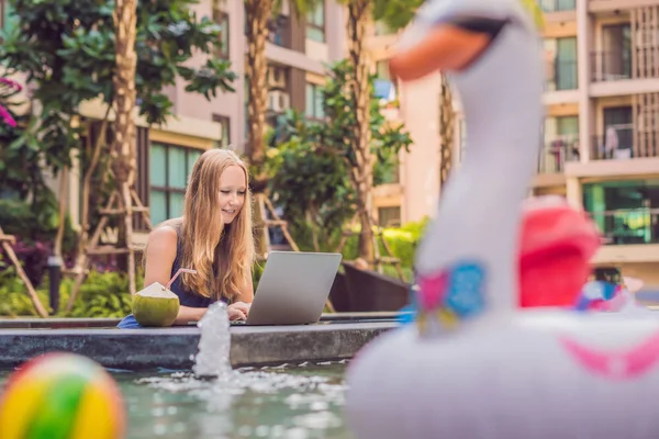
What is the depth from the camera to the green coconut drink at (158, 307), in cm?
616.4
